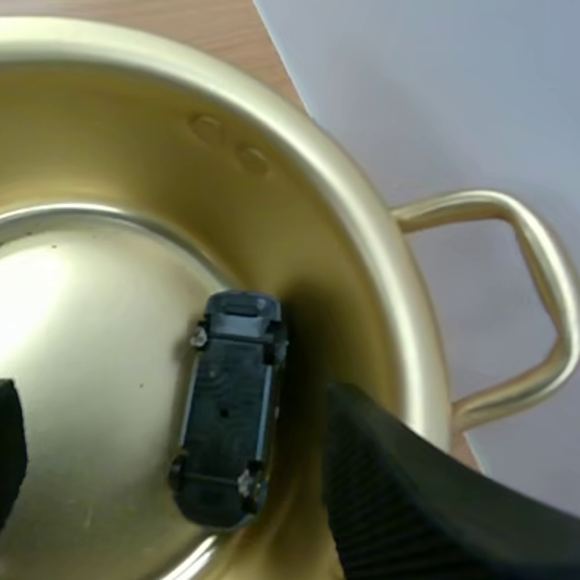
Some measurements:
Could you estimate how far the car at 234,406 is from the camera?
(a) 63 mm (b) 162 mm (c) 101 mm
(b) 162 mm
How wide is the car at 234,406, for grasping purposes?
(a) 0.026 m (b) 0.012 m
(a) 0.026 m
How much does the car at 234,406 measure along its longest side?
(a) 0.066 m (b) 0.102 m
(a) 0.066 m
